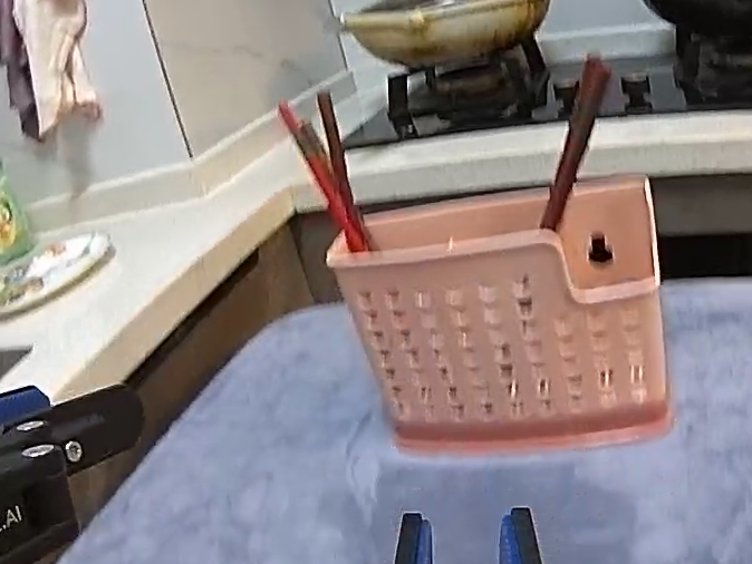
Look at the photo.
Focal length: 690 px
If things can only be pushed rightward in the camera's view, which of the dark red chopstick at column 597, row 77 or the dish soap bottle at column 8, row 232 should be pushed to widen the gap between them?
the dark red chopstick

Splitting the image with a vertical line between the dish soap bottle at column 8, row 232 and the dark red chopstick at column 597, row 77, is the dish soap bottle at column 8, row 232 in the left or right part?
left

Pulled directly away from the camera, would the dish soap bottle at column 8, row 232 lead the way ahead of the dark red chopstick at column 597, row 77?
yes

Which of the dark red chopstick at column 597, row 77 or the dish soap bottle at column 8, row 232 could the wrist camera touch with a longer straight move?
the dish soap bottle

